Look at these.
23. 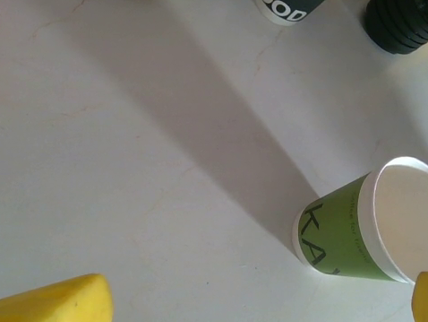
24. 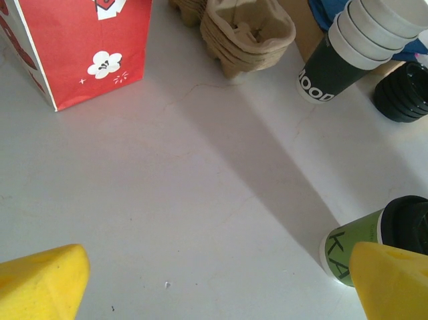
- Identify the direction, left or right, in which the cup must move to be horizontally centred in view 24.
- left
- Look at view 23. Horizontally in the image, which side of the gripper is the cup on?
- right
